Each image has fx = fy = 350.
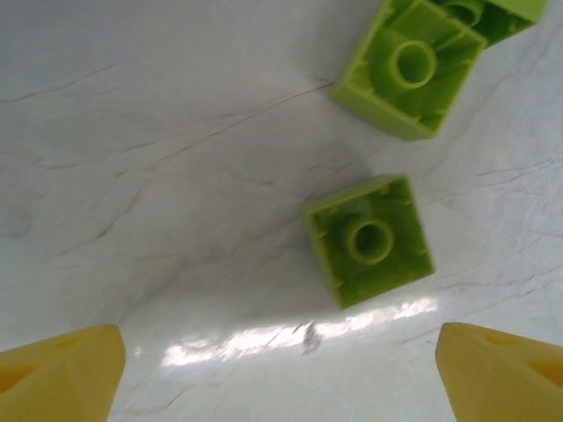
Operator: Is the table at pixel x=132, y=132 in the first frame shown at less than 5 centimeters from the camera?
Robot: No
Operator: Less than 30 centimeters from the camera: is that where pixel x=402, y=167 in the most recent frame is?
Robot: Yes
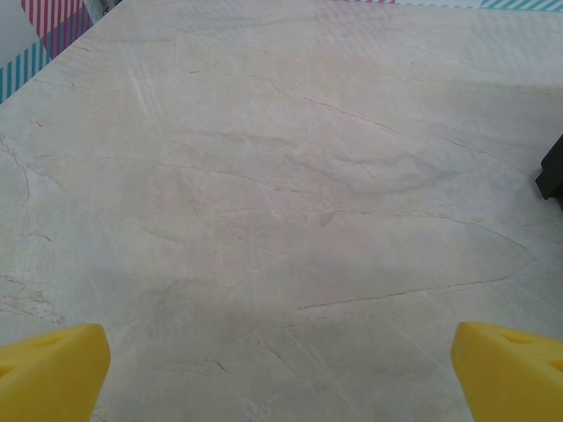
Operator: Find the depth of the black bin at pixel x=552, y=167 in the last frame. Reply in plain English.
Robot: It's 18.0 centimeters away.
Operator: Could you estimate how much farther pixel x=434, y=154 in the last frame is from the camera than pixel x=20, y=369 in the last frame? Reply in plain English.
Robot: About 14.6 centimeters further away.
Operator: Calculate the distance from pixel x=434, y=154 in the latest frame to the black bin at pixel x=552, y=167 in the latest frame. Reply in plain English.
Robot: They're about 5.9 centimeters apart.
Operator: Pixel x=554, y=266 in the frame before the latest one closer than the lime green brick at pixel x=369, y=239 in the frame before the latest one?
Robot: No
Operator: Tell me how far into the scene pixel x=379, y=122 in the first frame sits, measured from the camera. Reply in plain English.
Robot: That's 11.4 centimeters.
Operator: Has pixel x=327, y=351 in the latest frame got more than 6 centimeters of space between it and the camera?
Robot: Yes
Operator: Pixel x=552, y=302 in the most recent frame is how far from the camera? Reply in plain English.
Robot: 15.2 centimeters.
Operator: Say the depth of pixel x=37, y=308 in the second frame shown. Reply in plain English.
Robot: Maybe 15.9 centimeters.
